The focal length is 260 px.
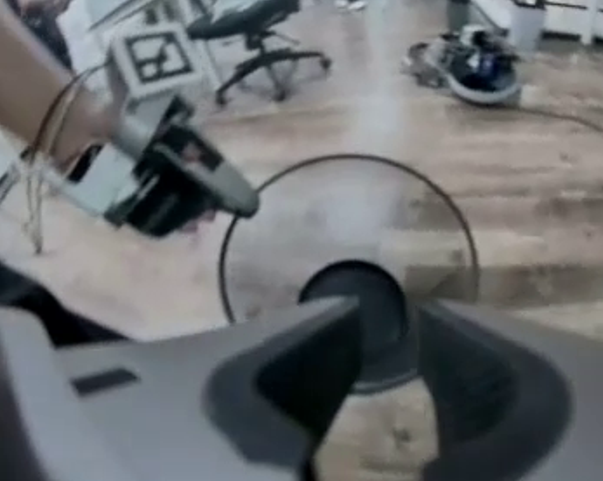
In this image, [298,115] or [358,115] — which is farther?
[298,115]

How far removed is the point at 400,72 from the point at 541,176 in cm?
90.8

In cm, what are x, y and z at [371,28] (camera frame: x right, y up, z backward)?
(46.7, 172.9, -164.2)

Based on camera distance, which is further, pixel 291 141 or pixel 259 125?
pixel 259 125

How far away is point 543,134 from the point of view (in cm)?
56.4

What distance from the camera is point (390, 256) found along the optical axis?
587 millimetres

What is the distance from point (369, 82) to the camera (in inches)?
42.51

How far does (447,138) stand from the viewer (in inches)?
28.00

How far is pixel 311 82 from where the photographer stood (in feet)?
4.090

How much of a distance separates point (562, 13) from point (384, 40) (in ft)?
4.673

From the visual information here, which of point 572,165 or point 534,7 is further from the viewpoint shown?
point 534,7

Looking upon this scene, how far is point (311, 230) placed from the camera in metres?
0.714

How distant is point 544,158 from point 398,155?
473mm

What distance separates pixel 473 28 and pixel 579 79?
0.642 meters

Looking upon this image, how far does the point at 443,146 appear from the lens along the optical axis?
69.7 centimetres

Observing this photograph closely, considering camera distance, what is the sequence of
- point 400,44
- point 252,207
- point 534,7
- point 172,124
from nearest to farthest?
point 172,124 < point 252,207 < point 534,7 < point 400,44

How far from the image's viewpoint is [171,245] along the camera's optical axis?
0.882 m

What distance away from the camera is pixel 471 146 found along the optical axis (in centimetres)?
65.5

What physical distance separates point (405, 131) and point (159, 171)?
807 millimetres

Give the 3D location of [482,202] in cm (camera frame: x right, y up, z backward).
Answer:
(45.5, 8.1, -55.4)

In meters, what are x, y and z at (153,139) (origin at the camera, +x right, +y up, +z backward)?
(-0.121, 0.072, -0.198)

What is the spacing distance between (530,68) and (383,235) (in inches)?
48.36

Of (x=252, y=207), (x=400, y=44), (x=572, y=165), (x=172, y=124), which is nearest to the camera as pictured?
(x=172, y=124)
